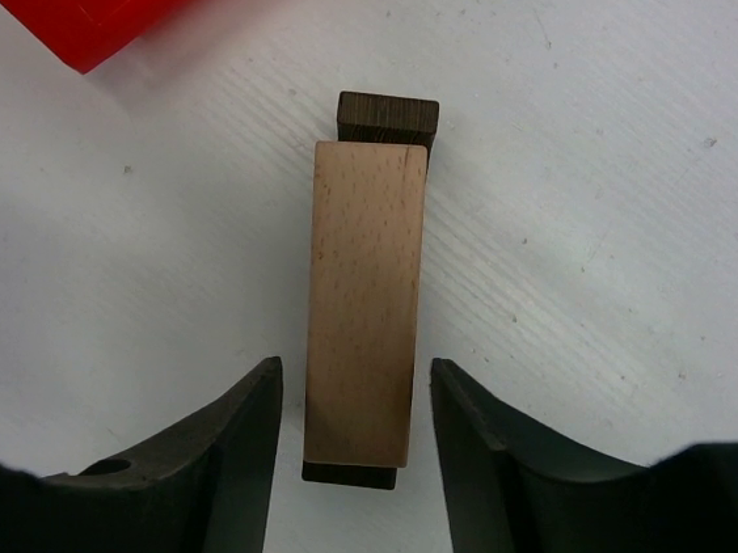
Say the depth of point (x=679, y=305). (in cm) The camera is 18.1 cm from point (x=679, y=305).
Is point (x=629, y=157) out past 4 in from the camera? Yes.
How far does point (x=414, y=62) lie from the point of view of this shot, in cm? About 18.0 cm.
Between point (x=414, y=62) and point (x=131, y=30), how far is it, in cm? I'd say 9.0 cm.
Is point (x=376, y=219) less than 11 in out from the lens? Yes.
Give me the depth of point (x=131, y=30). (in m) It's roughly 0.154 m from the lens.
